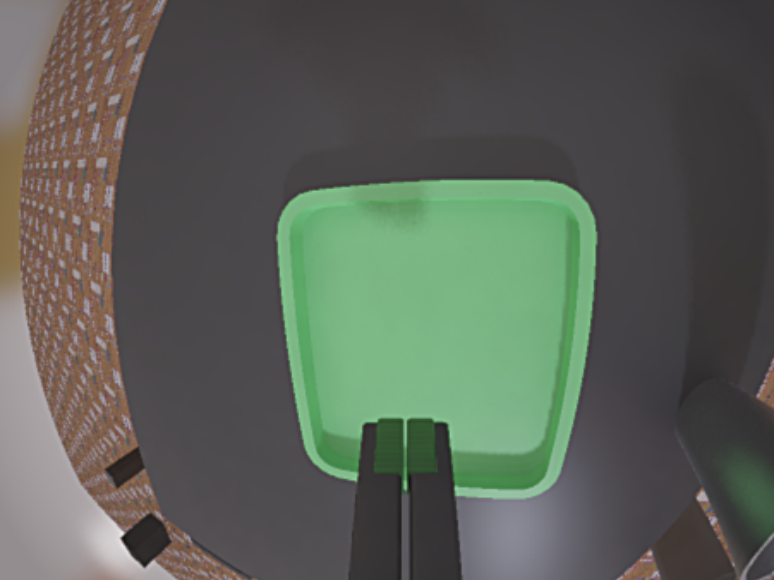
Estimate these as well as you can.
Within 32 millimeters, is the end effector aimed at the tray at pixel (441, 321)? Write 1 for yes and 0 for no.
1
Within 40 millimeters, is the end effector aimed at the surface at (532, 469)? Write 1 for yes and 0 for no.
0
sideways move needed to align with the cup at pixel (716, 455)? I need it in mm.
right: 152 millimeters
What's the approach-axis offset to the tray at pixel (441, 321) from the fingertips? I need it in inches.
2.5 inches
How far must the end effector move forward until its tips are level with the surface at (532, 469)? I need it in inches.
0.7 inches
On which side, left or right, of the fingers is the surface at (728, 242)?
right
